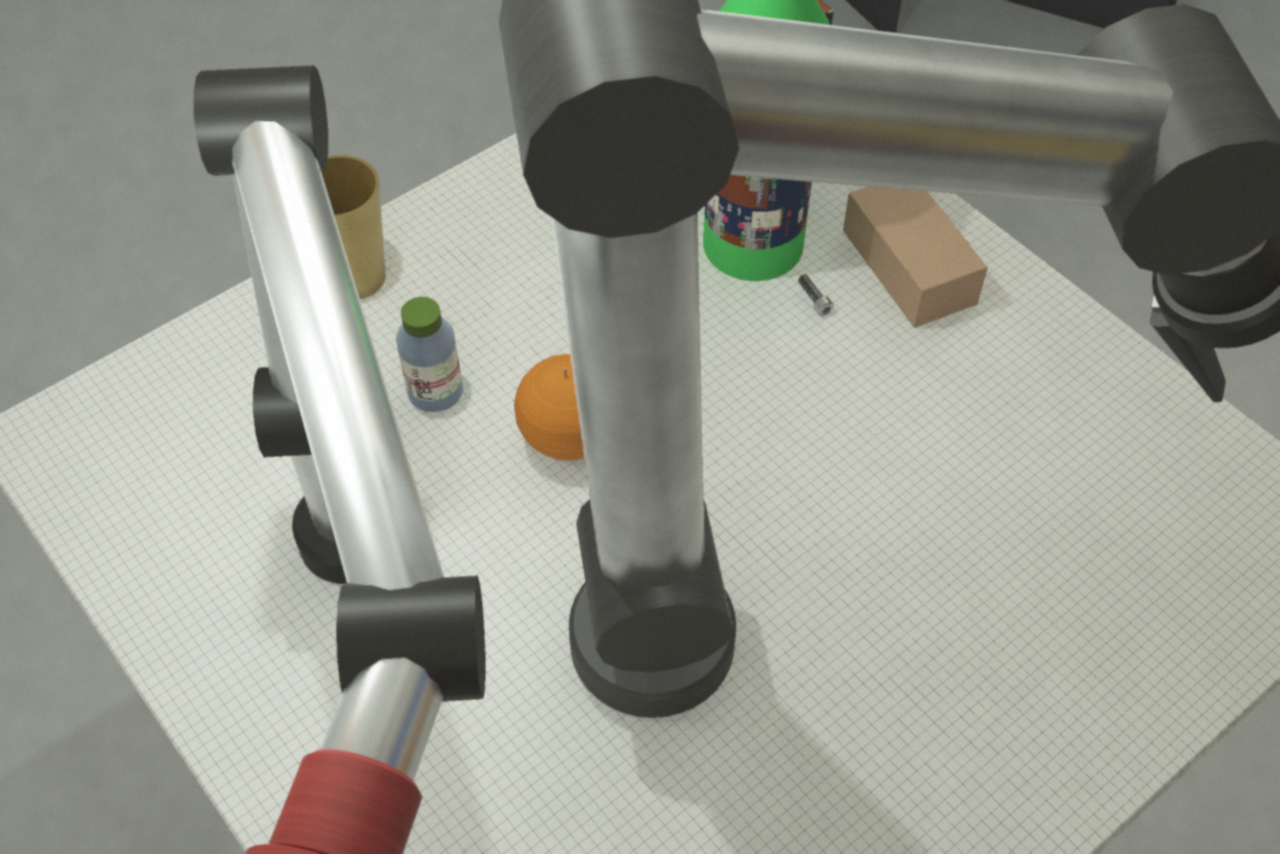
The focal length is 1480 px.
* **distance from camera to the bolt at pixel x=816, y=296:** 1.238 m.
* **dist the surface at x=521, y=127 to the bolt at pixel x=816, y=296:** 0.661 m.
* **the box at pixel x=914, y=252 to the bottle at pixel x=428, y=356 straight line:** 0.408 m.
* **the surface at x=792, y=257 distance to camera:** 1.258 m.
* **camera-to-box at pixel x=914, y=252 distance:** 1.218 m.
